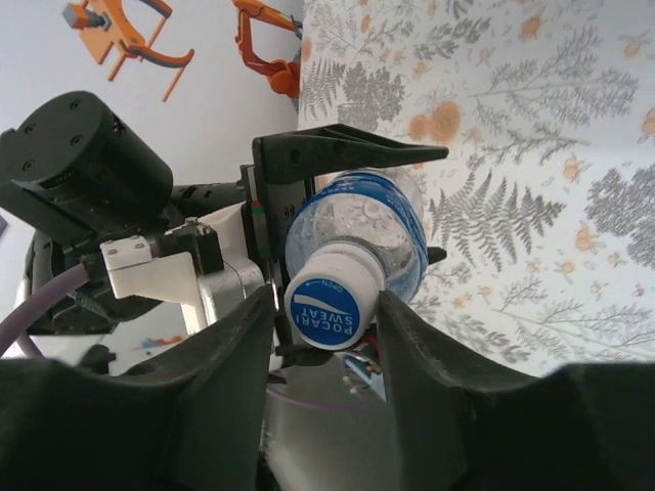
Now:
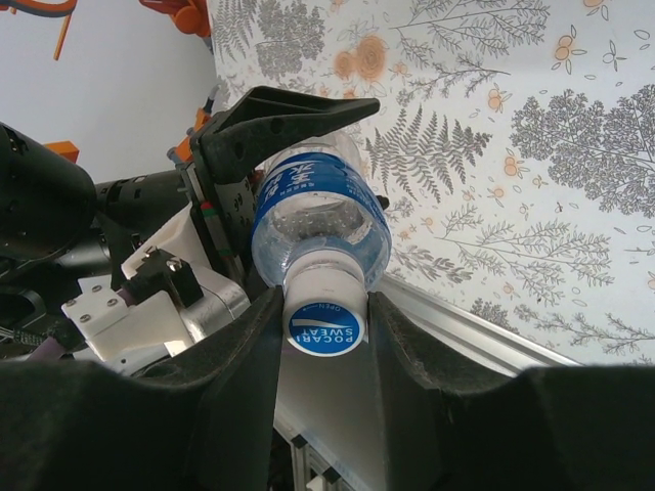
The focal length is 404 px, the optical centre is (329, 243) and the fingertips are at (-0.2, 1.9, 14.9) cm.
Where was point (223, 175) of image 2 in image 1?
[275, 174]
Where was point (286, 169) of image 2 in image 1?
[336, 181]
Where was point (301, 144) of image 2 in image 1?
[360, 169]
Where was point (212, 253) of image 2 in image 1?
[253, 249]
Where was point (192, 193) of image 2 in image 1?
[248, 192]
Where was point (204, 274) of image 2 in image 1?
[236, 257]
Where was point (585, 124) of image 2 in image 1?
out of view
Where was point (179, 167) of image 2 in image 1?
[242, 167]
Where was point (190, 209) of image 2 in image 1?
[242, 205]
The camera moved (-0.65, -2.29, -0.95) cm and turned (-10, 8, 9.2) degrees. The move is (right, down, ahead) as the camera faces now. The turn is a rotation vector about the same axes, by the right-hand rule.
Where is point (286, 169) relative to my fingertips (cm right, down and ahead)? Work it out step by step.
Same point in image 1: (336, 181)
Lens distortion: small
Corrected for the turn = (336, 181) rotated by (10, -8, -9.2) degrees = (262, 110)
Parallax in y = 110 - 169 = -59 px
Pixels from centre = 110 - 243 = -133 px
Depth = (focal length * move down - pixels from centre * move ahead) / parallax = (404 * (-2.29) - (-133) * (-0.95)) / (-59) = (-925.16 - 126.35) / (-59) = -1051.51 / (-59) = 17.8 cm
Right of the camera = (x - centre x) * depth / focal length = (286 - 329) * 17.8 / 404 = -1.9 cm
Down from the camera = (y - centre y) * depth / focal length = (169 - 243) * 17.8 / 404 = -3.3 cm
Offset = (right, down, depth) - fingertips = (-1.9, -3.3, 17.8) - (-0.2, 1.9, 14.9) = (-1.7, -5.2, 2.9) cm
Between the fingers? no
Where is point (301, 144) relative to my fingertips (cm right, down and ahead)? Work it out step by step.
Same point in image 1: (360, 169)
Lens distortion: small
Corrected for the turn = (360, 169) rotated by (10, -8, -9.2) degrees = (285, 93)
Parallax in y = 93 - 144 = -51 px
Pixels from centre = 93 - 243 = -150 px
Depth = (focal length * move down - pixels from centre * move ahead) / parallax = (404 * (-2.29) - (-150) * (-0.95)) / (-51) = (-925.16 - 142.5) / (-51) = -1067.66 / (-51) = 20.9 cm
Right of the camera = (x - centre x) * depth / focal length = (301 - 329) * 20.9 / 404 = -1.4 cm
Down from the camera = (y - centre y) * depth / focal length = (144 - 243) * 20.9 / 404 = -5.1 cm
Offset = (right, down, depth) - fingertips = (-1.4, -5.1, 20.9) - (-0.2, 1.9, 14.9) = (-1.2, -7.0, 6.0) cm
Between the fingers? no
